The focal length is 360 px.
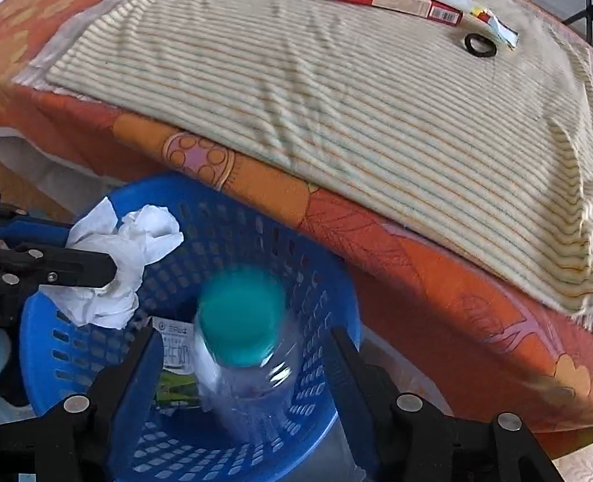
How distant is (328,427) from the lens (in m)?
0.192

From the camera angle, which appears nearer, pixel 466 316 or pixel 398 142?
pixel 466 316

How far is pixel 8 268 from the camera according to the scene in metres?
0.100

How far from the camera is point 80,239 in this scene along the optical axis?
0.541 feet

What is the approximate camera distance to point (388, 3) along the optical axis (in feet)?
0.958

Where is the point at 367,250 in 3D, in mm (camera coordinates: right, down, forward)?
(40, 5, 197)

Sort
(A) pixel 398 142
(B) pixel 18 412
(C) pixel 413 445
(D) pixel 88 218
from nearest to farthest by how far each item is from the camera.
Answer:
(C) pixel 413 445, (D) pixel 88 218, (A) pixel 398 142, (B) pixel 18 412

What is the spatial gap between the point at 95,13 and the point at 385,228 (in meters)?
0.399

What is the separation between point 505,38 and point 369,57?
0.581 ft

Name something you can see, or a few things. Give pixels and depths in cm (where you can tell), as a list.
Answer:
- striped blanket [367,101]: 23.8 cm
- black ring [480,46]
- blue plastic basket [42,350]: 21.4 cm
- teal cap [242,327]
- crumpled white tissue [135,240]: 18.3 cm

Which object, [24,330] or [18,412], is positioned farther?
[18,412]

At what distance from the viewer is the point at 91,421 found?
0.206 ft

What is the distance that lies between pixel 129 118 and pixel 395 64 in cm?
21.5

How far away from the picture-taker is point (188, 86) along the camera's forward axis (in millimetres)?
243

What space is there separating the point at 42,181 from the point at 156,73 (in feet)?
1.715

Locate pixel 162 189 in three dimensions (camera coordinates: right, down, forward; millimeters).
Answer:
(-110, -43, 278)

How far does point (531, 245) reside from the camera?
20.1 centimetres

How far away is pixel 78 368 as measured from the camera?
0.842 ft
